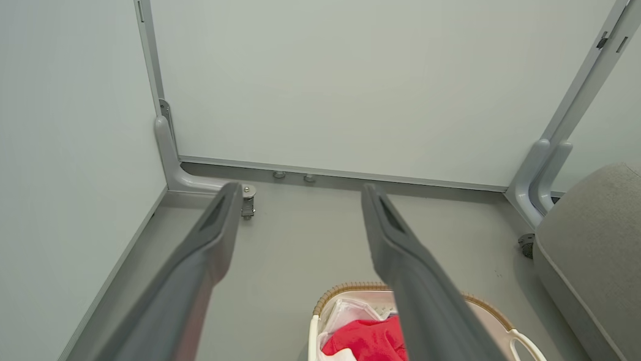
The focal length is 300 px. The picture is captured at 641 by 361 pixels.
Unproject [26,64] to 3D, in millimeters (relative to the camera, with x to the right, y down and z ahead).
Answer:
(-340, -136, 309)

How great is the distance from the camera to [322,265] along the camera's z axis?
2.351ft

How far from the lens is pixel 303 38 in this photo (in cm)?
70.5

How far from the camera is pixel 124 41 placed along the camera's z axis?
512mm

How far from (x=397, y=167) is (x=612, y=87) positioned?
1.846 ft

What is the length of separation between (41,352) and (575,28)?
1177 mm

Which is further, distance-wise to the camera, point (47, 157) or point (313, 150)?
point (313, 150)

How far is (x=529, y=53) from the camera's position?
0.73 metres

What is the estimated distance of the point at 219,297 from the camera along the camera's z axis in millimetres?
607

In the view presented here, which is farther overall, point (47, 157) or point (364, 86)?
point (364, 86)

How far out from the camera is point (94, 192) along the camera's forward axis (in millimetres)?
455

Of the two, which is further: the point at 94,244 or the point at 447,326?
the point at 94,244

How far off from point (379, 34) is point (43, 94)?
644 millimetres

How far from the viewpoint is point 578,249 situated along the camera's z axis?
591 mm

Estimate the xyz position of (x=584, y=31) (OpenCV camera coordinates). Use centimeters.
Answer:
(60.4, -34.0, 71.1)

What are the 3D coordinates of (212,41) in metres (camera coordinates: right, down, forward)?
(-0.254, -0.331, 0.701)

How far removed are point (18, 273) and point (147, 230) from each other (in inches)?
16.95

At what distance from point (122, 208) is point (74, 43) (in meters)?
0.29

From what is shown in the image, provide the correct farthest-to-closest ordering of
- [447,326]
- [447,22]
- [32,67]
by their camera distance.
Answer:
[447,22] → [32,67] → [447,326]

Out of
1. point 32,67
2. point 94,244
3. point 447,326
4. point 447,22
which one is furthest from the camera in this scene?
point 447,22

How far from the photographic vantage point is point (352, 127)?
0.83 m

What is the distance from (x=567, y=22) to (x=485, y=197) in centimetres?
52.9

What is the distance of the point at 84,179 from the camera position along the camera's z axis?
42.7cm
